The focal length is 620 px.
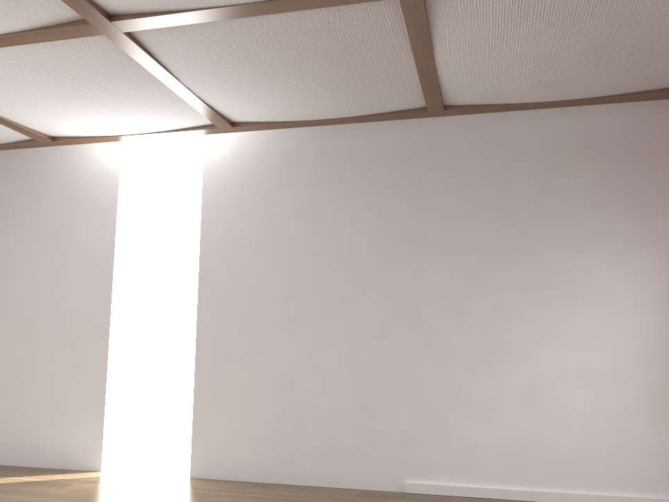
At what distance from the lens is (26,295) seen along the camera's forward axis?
4.81 meters

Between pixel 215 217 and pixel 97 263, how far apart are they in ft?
3.33

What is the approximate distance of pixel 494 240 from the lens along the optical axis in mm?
4023

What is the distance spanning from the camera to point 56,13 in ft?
9.12

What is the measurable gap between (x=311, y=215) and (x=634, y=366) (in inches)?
89.4

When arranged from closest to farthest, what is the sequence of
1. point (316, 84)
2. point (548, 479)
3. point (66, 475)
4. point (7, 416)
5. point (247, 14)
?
point (247, 14) < point (316, 84) < point (548, 479) < point (66, 475) < point (7, 416)

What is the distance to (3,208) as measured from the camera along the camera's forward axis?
498cm

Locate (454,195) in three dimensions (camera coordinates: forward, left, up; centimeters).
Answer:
(413, -80, 37)

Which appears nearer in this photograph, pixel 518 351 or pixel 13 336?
pixel 518 351

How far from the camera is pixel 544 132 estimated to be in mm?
4051

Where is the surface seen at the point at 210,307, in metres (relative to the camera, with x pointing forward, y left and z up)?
(4.43, 0.89, -0.40)

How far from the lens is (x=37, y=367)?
469cm

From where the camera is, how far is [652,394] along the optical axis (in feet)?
12.0

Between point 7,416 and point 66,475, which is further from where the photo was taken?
point 7,416

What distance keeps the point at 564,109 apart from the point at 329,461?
277 cm

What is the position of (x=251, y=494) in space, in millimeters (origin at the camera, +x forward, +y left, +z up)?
(3817, 512, -1510)

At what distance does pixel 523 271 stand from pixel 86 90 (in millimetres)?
2843

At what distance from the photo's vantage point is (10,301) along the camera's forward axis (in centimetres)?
484

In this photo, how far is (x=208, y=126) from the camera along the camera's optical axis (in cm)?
420

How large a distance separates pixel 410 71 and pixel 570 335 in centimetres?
190

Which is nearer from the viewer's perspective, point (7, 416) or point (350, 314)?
point (350, 314)

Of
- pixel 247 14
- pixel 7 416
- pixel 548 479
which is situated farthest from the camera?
pixel 7 416

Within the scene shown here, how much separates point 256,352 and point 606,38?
2850mm
